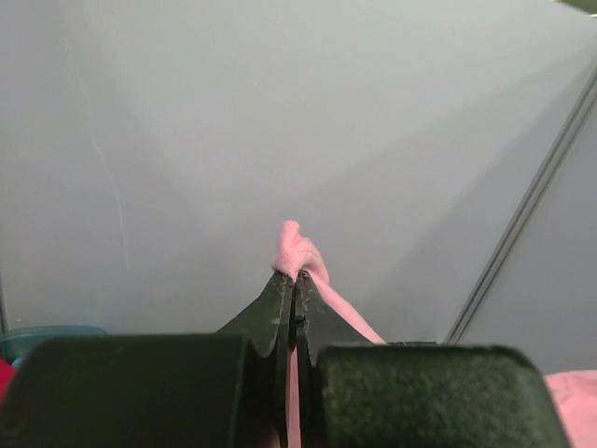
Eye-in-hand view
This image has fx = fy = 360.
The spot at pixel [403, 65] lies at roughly 69 cm from the camera.
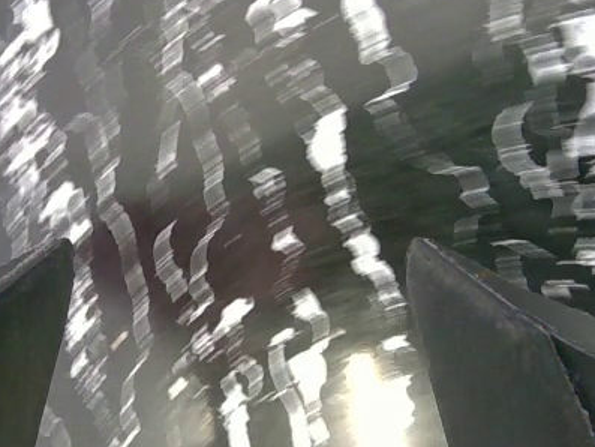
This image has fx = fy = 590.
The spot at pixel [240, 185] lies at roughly 31 cm from the camera.
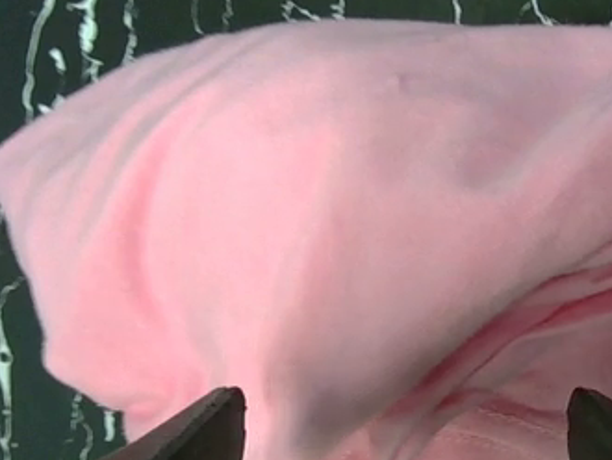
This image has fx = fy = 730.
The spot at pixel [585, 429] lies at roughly 13 cm from the camera.
